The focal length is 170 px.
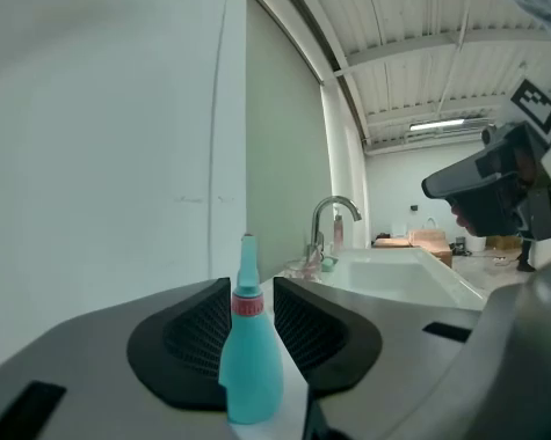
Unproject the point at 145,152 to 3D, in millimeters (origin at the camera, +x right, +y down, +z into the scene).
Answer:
(-169, -84, 180)

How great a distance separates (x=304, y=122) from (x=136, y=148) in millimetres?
1253

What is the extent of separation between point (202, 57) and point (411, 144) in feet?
15.931

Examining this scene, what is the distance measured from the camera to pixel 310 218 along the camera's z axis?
45.24 inches

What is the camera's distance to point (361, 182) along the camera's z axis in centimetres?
254.8

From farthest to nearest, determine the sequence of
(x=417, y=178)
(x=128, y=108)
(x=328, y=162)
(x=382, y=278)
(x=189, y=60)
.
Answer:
1. (x=417, y=178)
2. (x=328, y=162)
3. (x=382, y=278)
4. (x=189, y=60)
5. (x=128, y=108)

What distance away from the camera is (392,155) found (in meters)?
3.776

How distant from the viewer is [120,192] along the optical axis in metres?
0.159

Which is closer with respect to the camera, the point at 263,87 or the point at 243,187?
the point at 243,187

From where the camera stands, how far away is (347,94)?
7.236ft

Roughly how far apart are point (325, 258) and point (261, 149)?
0.516 meters

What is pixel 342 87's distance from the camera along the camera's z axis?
2.068m

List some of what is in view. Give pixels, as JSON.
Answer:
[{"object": "bottle", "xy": [249, 369]}]

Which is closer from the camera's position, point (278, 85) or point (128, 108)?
point (128, 108)

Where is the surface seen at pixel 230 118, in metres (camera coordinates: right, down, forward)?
(-0.089, -0.202, 0.304)

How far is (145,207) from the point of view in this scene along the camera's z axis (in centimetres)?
18.7

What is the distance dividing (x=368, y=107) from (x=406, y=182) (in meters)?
2.135

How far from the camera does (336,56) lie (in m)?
1.393
